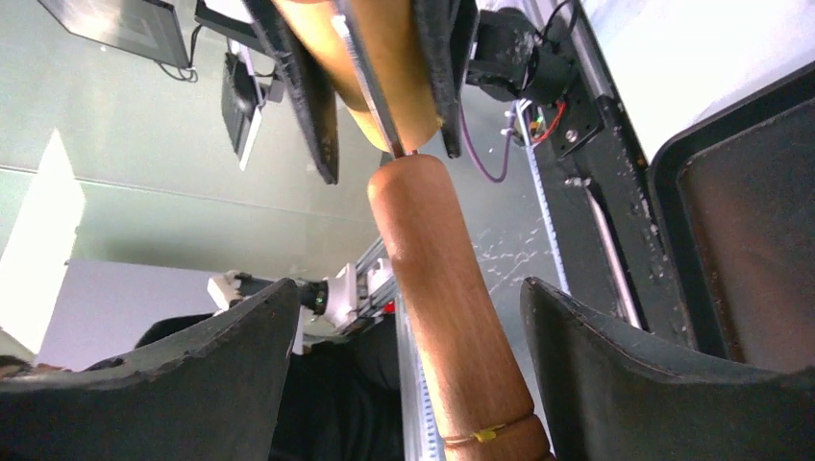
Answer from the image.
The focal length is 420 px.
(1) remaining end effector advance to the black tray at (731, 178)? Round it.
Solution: 0.17 metres
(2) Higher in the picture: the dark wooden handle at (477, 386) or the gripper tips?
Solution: the gripper tips
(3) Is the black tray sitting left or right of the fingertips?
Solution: right
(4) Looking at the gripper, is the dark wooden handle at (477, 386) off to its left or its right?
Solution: right
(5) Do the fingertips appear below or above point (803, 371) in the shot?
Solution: above
